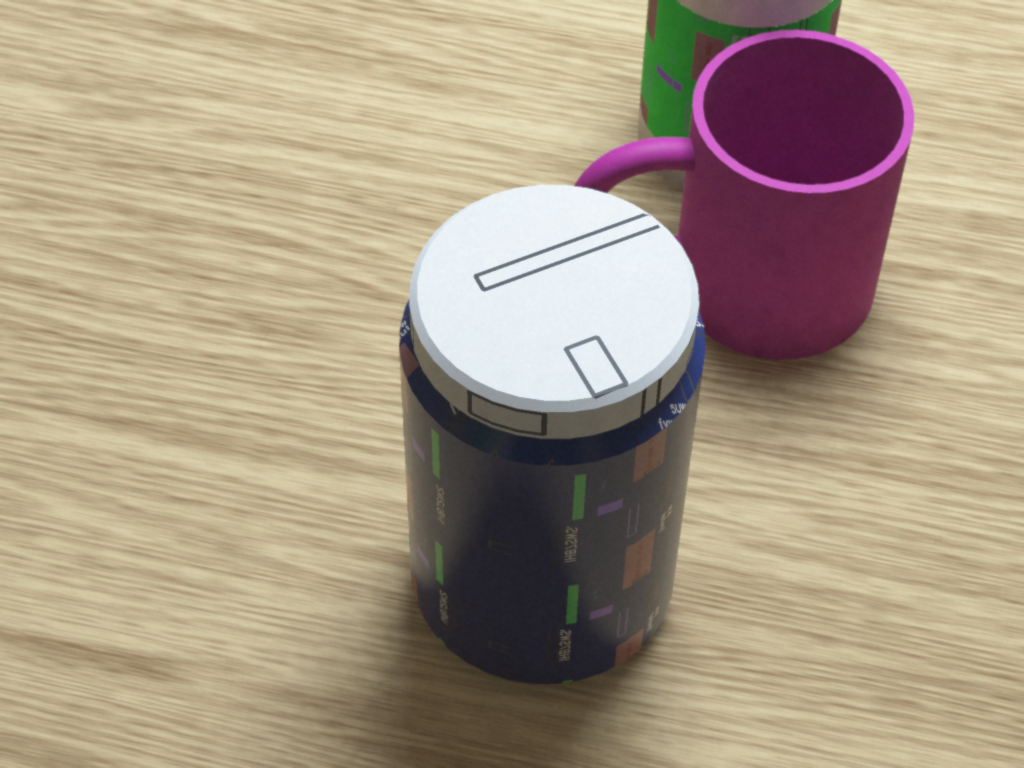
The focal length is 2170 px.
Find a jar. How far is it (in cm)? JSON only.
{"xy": [548, 429], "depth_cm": 51.7}
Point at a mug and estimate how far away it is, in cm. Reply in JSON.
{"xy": [769, 232], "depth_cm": 64.1}
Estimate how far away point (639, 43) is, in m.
0.771
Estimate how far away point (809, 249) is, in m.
0.645
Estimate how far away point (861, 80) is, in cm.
66.4
